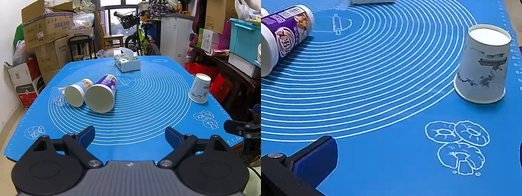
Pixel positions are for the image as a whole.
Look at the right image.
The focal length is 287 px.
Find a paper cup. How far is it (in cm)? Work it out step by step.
Position in the image: (484, 63)
Opposite edges: (477, 103), (486, 24)
Span in the image = √((486 - 477)² + (103 - 24)²) = 80 px
Physical span ≈ 9.5 cm
Distance = focal length × physical span / span in the image = 287 × 9.5 / 80 = 34.1 cm
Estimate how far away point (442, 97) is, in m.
0.35
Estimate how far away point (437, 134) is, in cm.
30.2
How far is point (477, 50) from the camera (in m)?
0.32
